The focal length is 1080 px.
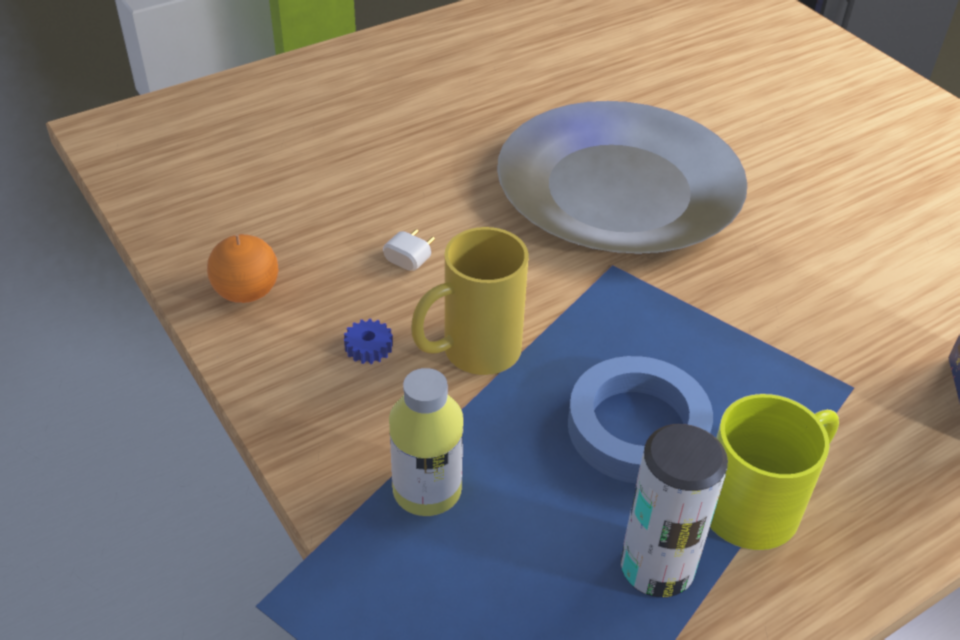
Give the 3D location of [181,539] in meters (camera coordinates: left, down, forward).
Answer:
(0.450, 0.331, 1.622)

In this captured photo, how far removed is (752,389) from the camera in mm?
899

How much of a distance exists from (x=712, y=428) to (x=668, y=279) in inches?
7.03

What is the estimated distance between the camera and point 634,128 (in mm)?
1144

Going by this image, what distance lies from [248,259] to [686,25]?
678 millimetres

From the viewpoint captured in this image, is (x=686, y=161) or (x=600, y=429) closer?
(x=600, y=429)

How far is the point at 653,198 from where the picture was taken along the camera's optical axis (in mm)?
1073

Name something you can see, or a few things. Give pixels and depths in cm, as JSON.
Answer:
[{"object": "can", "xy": [672, 508], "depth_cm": 68.0}]

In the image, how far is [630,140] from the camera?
3.733 ft

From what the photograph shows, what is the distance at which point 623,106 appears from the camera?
3.790 ft

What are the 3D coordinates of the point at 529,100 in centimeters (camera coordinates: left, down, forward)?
(-5.5, -24.4, 119.8)

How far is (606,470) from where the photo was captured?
0.829 meters

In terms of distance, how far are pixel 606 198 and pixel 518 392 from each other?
0.273 m

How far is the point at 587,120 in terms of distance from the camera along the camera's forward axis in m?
1.146

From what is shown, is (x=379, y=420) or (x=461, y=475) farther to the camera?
(x=379, y=420)

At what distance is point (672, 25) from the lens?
1322 millimetres

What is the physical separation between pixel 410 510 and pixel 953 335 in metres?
0.510

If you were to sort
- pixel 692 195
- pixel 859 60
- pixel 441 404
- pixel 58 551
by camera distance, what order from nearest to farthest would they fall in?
pixel 441 404 < pixel 692 195 < pixel 859 60 < pixel 58 551
